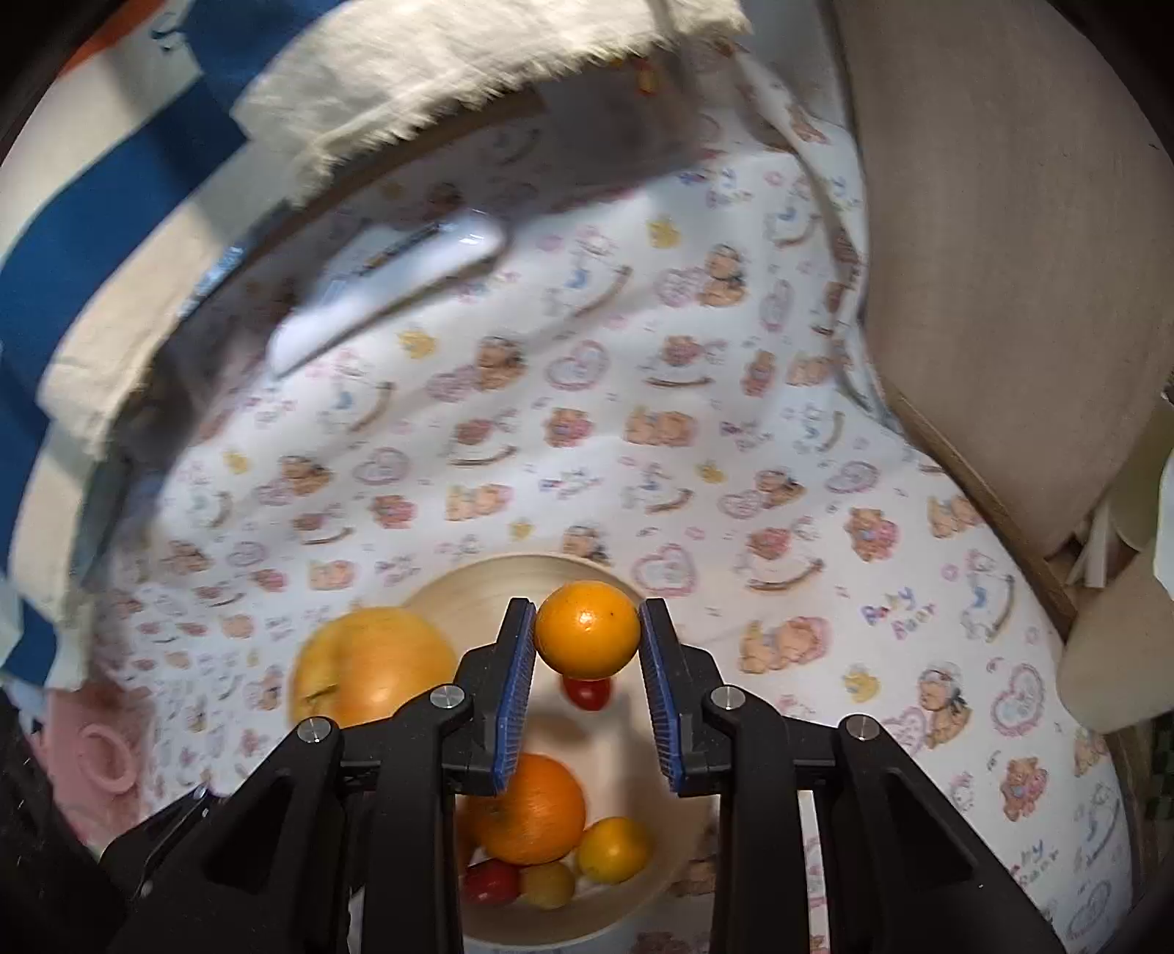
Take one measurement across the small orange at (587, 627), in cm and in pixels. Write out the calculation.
Real span ~ 2.6 cm
Endpoints: (587, 580), (587, 679)
Span in the image = 679 - 580 = 99 px
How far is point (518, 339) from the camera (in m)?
0.217
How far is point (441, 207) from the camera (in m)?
0.242
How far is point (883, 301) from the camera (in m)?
0.221
